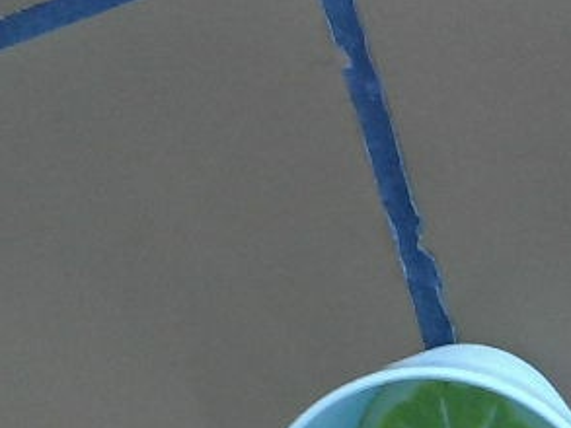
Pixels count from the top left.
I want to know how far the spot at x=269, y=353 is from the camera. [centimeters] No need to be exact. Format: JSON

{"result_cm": 27}

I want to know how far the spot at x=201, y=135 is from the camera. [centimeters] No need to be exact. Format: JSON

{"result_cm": 28}

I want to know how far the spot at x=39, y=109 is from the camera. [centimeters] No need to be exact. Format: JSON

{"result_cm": 29}

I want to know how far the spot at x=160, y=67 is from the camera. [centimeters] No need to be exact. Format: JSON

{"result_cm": 28}

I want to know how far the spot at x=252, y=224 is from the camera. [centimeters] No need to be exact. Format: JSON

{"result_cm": 27}

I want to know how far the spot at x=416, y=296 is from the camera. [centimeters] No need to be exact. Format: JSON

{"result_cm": 26}

